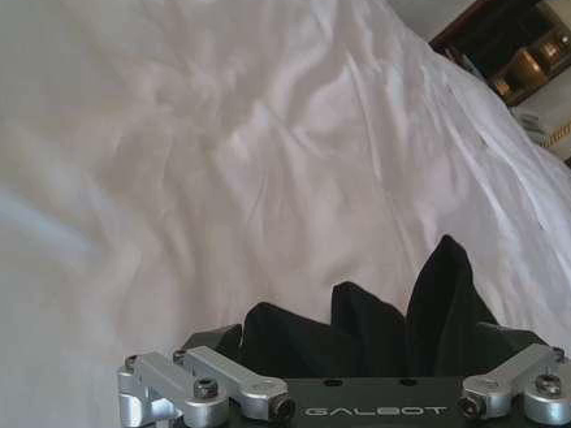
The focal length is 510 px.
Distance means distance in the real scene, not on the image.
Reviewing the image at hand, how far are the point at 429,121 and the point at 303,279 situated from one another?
1.913 ft

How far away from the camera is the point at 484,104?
1.424 m

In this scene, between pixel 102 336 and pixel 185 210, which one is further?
pixel 185 210

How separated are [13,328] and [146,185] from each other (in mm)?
105

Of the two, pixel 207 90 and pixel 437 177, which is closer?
pixel 207 90

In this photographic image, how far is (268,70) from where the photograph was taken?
1.622 feet

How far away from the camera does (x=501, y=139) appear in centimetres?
126.7

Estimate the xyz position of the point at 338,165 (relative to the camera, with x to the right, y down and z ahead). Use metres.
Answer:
(0.047, -0.042, 0.449)

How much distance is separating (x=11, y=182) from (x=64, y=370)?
3.05 inches

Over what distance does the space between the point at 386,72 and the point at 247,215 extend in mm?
587

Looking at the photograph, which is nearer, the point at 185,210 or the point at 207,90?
the point at 185,210

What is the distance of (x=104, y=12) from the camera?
1.103 feet

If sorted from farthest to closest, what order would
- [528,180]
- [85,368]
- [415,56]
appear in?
[415,56]
[528,180]
[85,368]

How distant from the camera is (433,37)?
11.851 ft

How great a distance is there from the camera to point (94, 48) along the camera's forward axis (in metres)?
0.305

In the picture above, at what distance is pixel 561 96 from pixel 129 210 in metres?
2.781

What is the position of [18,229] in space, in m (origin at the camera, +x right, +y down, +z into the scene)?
(-0.101, 0.006, 0.204)

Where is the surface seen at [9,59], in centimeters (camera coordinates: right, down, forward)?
(-12.4, -7.0, 24.3)

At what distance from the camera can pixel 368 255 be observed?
38.4cm

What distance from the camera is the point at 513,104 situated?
262.9 cm

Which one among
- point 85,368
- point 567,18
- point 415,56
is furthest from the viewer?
point 567,18

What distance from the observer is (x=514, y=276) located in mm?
709

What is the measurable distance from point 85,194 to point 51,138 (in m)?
0.030
